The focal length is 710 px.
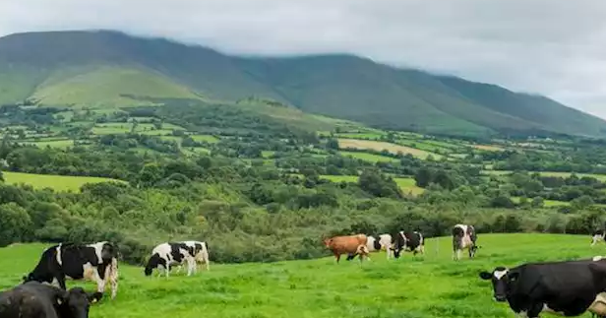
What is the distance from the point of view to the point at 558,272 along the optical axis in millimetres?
16855

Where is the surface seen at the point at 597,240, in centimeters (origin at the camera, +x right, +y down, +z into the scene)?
(1572, 438, 4246)

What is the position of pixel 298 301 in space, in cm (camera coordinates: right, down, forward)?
(-21, 422, 2170)

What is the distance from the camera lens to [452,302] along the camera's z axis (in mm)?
20840

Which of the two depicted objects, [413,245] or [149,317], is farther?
[413,245]

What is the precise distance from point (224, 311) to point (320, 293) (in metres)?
4.21

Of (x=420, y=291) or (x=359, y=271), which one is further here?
(x=359, y=271)

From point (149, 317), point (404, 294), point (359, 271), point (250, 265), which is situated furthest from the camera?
point (250, 265)

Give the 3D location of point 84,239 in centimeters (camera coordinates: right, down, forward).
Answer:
(-2435, 906, 7725)

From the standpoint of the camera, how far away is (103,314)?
19.7m

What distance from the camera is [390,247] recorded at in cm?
4169

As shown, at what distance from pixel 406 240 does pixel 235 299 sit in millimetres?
22348

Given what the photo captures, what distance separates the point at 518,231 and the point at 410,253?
67.5ft

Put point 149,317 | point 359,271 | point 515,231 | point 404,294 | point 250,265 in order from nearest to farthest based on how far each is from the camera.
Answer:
point 149,317 < point 404,294 < point 359,271 < point 250,265 < point 515,231

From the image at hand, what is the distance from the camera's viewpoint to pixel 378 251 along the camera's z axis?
149 feet

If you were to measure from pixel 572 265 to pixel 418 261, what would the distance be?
16274 millimetres

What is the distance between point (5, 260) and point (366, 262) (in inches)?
1169

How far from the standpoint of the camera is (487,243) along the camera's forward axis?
1894 inches

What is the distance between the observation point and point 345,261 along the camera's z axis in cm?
3699

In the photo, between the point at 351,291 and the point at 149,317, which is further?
the point at 351,291

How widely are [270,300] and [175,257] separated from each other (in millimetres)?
12552

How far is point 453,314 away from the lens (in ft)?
64.5

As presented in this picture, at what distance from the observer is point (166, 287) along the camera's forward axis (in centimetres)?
2418
